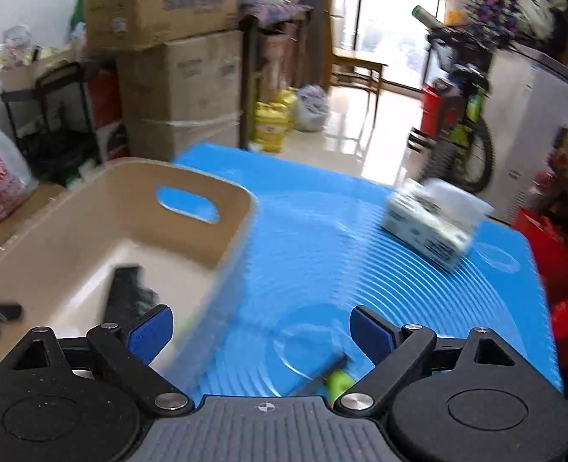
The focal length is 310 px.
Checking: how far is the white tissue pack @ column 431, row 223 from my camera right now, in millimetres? Maybe 390 millimetres.
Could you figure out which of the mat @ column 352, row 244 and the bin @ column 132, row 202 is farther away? That would be the mat.
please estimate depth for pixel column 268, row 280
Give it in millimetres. The camera is 369 millimetres from pixel column 268, row 280.
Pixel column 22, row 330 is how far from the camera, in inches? About 9.2 inches from the camera.
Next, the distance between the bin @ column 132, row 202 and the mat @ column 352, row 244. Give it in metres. They're about 0.292 metres apart.
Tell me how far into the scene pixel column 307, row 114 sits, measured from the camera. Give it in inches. Depth: 64.4 inches.
